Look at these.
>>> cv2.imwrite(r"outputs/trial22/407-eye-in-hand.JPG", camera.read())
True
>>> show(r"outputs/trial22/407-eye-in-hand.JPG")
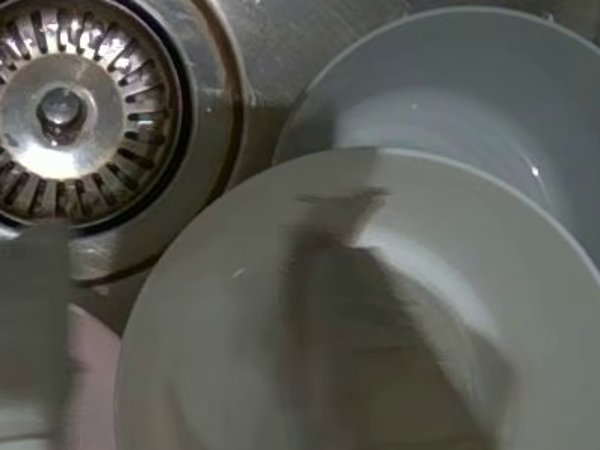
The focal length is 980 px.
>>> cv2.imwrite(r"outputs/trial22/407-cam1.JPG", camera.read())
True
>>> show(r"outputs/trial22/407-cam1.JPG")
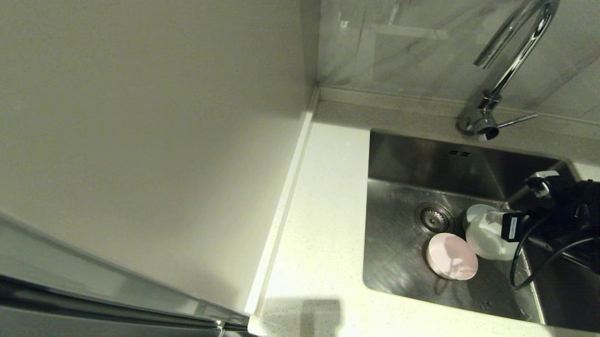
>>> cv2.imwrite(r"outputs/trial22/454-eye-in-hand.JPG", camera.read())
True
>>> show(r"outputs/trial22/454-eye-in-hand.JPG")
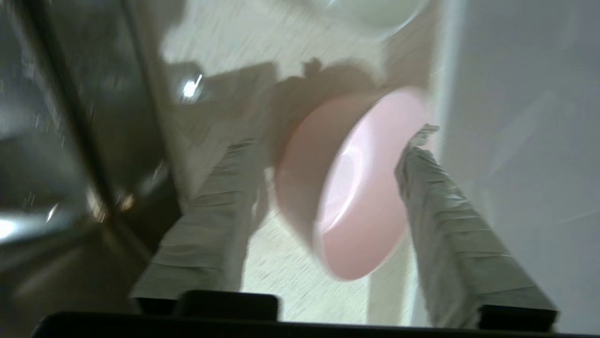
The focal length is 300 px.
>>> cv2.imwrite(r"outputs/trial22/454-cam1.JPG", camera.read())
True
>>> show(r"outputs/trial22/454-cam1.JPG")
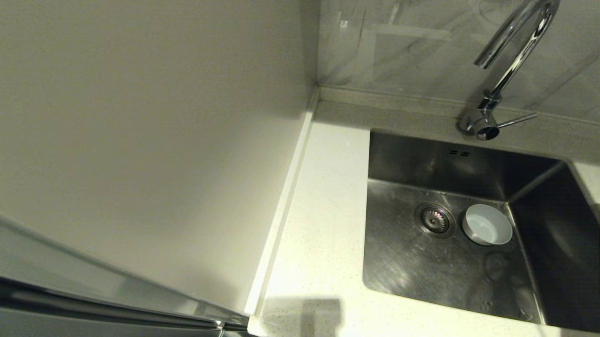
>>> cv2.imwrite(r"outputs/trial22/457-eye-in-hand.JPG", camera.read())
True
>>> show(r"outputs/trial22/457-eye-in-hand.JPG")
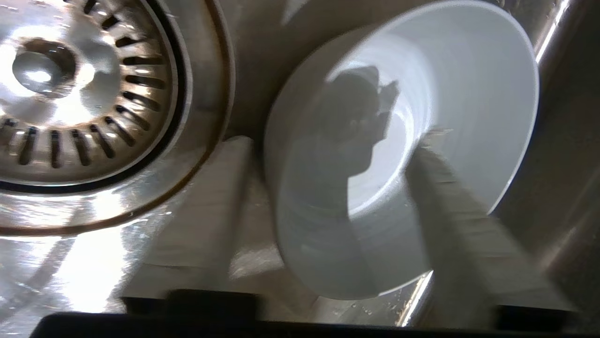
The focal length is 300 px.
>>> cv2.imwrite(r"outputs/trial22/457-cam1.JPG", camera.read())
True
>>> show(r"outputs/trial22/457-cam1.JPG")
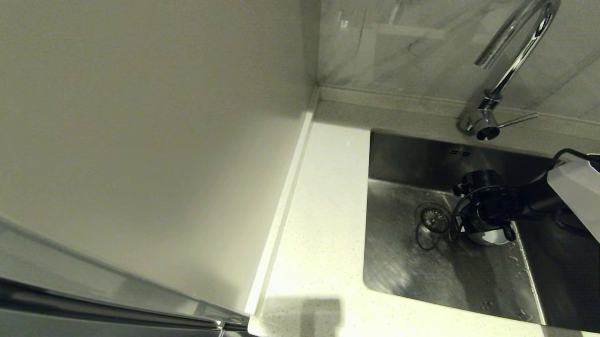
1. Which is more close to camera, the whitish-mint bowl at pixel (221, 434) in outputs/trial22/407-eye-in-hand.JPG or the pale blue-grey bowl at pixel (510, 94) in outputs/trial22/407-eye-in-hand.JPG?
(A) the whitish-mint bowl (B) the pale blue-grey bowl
(A) the whitish-mint bowl
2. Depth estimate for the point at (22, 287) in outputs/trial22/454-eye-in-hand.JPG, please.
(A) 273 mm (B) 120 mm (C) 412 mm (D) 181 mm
(A) 273 mm
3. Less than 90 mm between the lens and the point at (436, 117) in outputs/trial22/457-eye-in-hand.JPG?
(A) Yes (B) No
(B) No
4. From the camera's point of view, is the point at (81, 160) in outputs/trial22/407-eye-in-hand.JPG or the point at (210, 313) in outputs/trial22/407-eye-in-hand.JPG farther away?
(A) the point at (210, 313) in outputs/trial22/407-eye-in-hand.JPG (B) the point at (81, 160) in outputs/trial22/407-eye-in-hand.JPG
(B) the point at (81, 160) in outputs/trial22/407-eye-in-hand.JPG
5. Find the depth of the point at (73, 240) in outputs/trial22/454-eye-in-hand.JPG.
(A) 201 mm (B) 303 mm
(B) 303 mm
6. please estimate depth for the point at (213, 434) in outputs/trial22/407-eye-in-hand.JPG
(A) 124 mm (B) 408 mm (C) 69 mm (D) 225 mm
(D) 225 mm
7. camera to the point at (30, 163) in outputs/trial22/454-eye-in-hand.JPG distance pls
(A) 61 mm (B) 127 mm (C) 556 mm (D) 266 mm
(D) 266 mm
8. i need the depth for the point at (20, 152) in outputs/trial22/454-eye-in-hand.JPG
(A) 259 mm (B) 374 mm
(A) 259 mm
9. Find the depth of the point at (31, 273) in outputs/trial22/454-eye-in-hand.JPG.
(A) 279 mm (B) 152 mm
(A) 279 mm
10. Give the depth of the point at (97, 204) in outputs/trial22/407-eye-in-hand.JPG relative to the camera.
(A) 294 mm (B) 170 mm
(A) 294 mm
